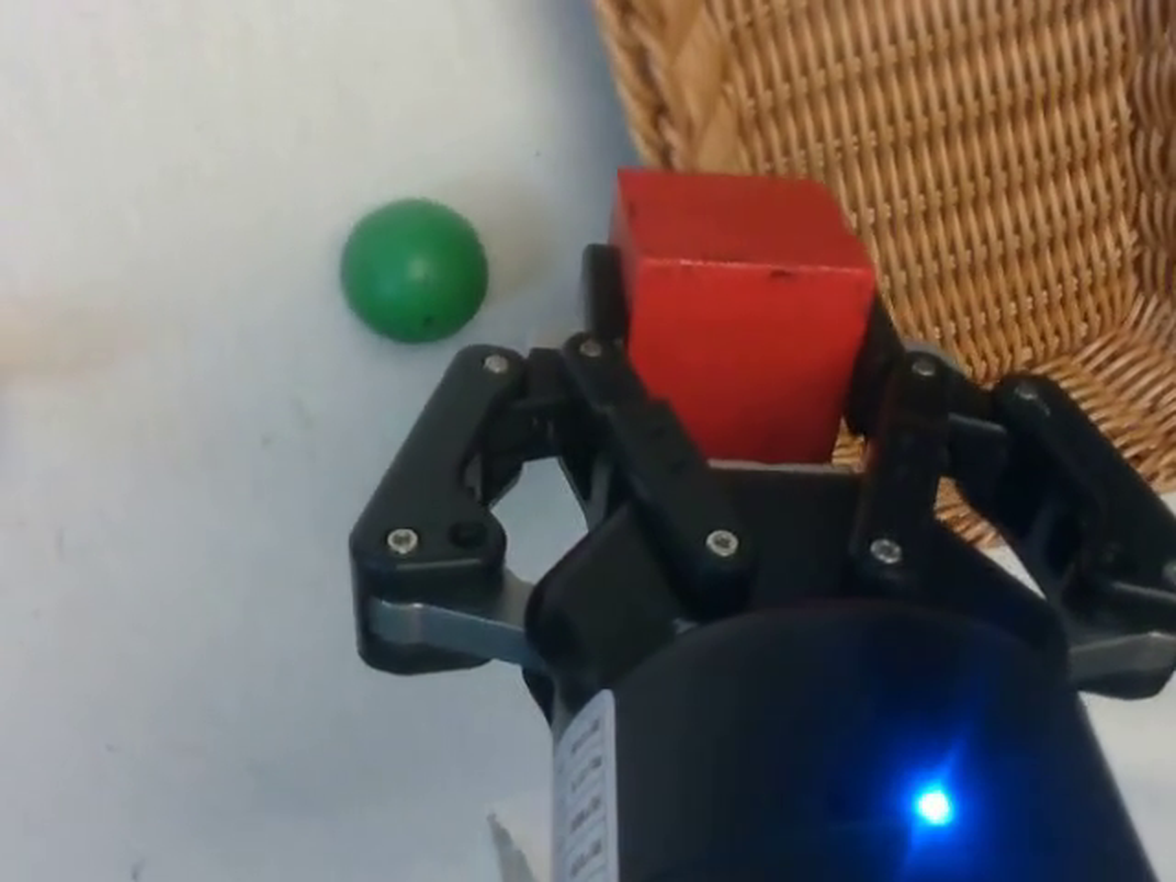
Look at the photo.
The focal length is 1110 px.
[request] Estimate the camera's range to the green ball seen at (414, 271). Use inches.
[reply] 12.7 in
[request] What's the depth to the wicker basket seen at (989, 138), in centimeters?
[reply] 35.6 cm
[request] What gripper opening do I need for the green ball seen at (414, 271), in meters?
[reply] 0.043 m
